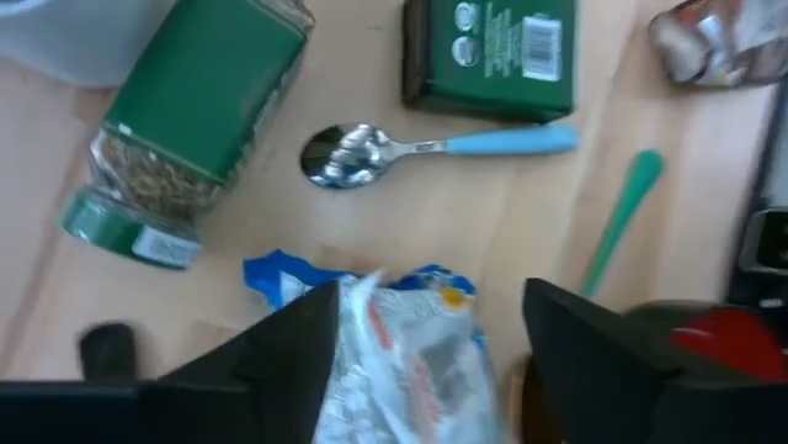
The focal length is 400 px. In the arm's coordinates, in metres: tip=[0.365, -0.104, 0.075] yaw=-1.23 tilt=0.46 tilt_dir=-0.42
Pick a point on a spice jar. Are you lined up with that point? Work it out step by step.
Spice jar: pixel (174, 142)
Going straight down, the gripper lands at: (360, 262)
Error right in the image: about -0.072 m
Error up in the image: about 0.047 m
Image right, in the arm's axes = (cos(yaw), sin(yaw)) = (cos(-1.23), sin(-1.23)) = (0.334, -0.942)
Image up, in the arm's axes = (-sin(yaw), cos(yaw)) = (0.942, 0.334)
Move = error right * image right + error up * image up = -0.072 * (0.334, -0.942) + 0.047 * (0.942, 0.334) = (0.020, 0.084) m
Target = tip + move = (0.365, -0.104) + (0.020, 0.084) = (0.385, -0.020) m
Distance to move = sqrt(0.020^2 + 0.084^2) = 0.086 m
Lined up (within 0.02 m)? 0.086 >= 0.02, so no
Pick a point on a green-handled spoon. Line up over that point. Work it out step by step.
Green-handled spoon: pixel (647, 165)
Going straight down, the gripper lands at: (360, 262)
Error right in the image: about 0.186 m
Error up in the image: about 0.054 m
Image right, in the arm's axes = (cos(yaw), sin(yaw)) = (cos(-1.23), sin(-1.23)) = (0.334, -0.942)
Image up, in the arm's axes = (-sin(yaw), cos(yaw)) = (0.942, 0.334)
Move = error right * image right + error up * image up = 0.186 * (0.334, -0.942) + 0.054 * (0.942, 0.334) = (0.113, -0.157) m
Target = tip + move = (0.365, -0.104) + (0.113, -0.157) = (0.478, -0.261) m
Distance to move = sqrt(0.113^2 + (-0.157)^2) = 0.193 m
Lined up before moving (within 0.02 m)? 0.193 >= 0.02, so no
